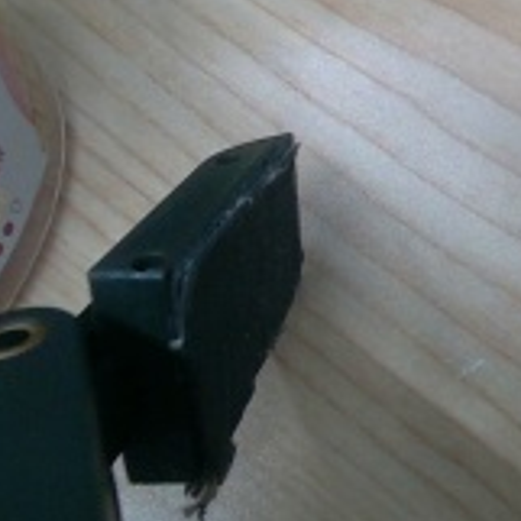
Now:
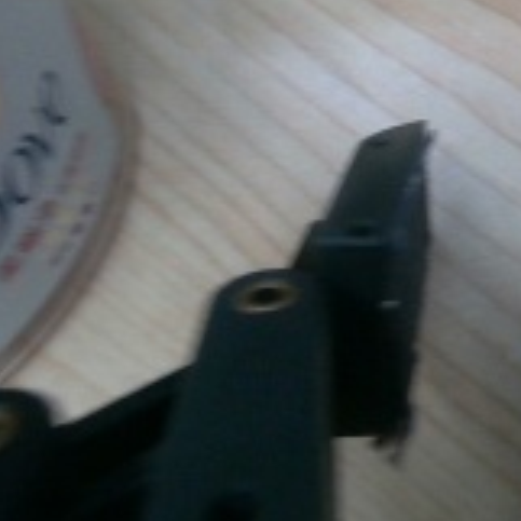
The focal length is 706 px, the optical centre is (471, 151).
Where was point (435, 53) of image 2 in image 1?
[384, 53]
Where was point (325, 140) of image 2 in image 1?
hidden
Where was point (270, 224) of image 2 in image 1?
hidden
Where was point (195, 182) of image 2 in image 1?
[131, 197]
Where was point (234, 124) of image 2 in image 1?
[173, 134]
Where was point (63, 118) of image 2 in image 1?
out of view
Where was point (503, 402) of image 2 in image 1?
[453, 421]
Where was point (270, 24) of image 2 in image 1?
[212, 29]
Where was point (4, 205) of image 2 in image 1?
out of view
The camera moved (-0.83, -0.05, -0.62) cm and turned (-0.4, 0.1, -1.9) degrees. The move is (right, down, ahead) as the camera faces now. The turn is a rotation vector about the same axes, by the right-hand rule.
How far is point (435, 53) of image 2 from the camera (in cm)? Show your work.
Same point in image 1: (384, 53)
Lens distortion: small
Corrected for the turn = (384, 53) rotated by (0.4, -0.1, 1.9) degrees = (386, 45)
Disparity in x = 386 - 435 = -49 px
Pixels from centre = 386 - 471 = -85 px
Depth = (focal length × move right - pixels from centre × move ahead) / disparity = (706 × (-0.83) - (-85) × (-0.62)) / (-49) = (-585.98 - 52.7) / (-49) = -638.68 / (-49) = 13.0 cm
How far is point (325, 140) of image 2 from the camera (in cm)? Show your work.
Same point in image 1: hidden, so can't triangulate
Depth by eye ≈ 12.1 cm
